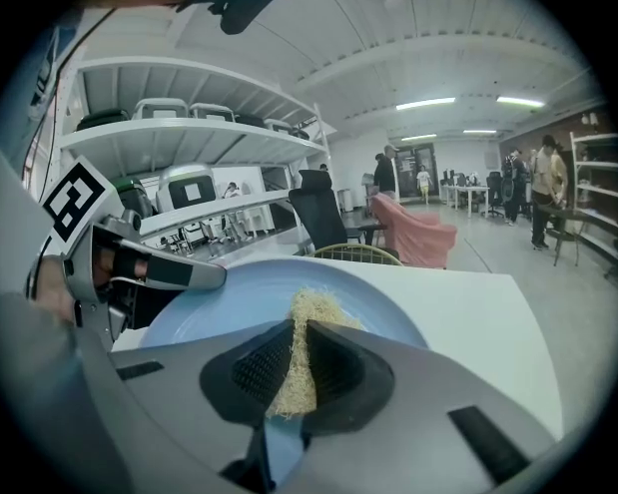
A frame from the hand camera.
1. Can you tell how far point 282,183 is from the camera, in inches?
It's about 190.6 in away.
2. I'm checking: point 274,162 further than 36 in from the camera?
Yep
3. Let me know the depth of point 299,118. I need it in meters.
Looks like 1.370 m.
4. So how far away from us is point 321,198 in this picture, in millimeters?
The depth is 1126 mm.
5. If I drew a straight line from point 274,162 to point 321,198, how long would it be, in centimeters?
Around 88.9 cm, point to point.
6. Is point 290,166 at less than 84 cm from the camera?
Nope
